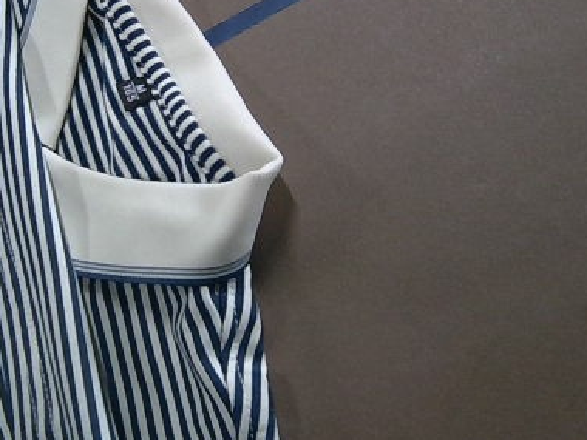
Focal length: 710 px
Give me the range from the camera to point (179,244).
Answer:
approx. 26.3 cm
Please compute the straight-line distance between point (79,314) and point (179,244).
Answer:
approx. 4.8 cm
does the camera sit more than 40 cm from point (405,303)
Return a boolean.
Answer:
false
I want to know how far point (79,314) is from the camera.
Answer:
approx. 27.0 cm
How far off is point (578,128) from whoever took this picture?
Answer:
approx. 25.5 cm
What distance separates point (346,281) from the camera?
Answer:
approx. 26.1 cm
